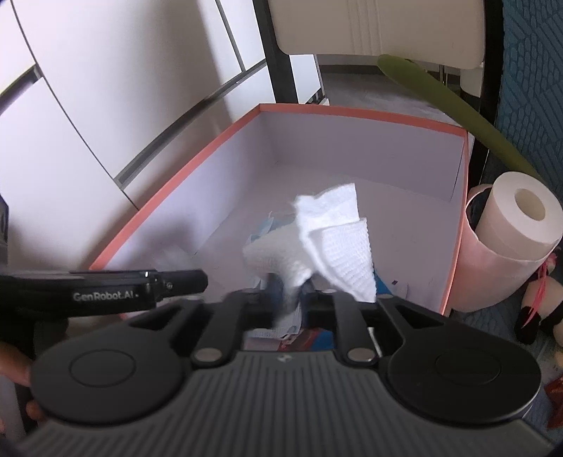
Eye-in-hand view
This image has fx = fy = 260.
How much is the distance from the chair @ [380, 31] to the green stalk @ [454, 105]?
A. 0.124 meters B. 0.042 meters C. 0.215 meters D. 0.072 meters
A
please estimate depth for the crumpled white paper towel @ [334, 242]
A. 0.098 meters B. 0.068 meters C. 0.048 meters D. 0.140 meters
D
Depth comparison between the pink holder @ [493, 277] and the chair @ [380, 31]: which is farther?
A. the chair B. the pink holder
A
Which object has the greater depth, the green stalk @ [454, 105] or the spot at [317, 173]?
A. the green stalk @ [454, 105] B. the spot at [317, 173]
B
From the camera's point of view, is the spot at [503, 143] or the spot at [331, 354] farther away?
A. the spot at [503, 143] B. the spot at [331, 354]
A
